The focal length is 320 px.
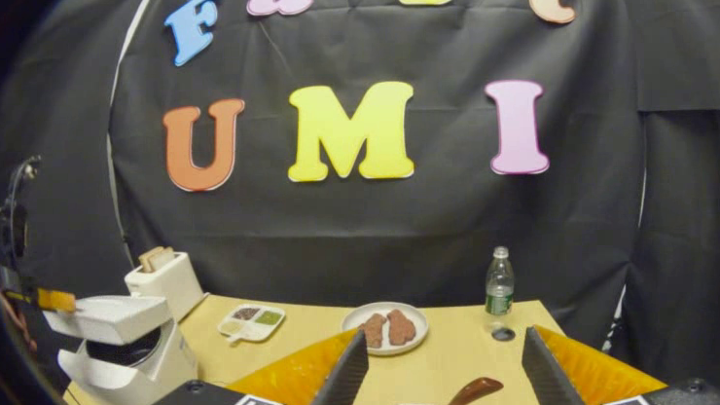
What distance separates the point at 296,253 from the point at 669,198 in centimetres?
114.7

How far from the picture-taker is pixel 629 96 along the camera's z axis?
2.298ft

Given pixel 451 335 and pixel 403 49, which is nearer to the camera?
pixel 451 335

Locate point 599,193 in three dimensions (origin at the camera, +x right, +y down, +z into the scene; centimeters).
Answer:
(73.1, -4.0, 76.0)

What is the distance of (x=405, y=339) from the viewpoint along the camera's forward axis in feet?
1.998

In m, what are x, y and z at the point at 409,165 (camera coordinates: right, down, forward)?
(0.134, -0.118, 0.856)

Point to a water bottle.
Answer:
(498, 294)

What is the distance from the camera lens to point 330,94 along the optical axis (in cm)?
87.0

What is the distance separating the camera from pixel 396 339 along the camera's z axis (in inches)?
24.24

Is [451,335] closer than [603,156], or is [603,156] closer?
[451,335]

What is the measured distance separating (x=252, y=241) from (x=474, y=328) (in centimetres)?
67.9

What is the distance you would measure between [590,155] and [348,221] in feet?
2.541

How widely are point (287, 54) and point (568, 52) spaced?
893mm

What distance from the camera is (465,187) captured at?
2.708ft

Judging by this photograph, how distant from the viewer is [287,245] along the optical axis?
0.906m

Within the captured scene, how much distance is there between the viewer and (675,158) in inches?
21.64

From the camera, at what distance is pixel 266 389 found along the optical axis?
88 millimetres

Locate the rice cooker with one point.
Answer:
(129, 352)

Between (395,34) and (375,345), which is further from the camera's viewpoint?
(395,34)
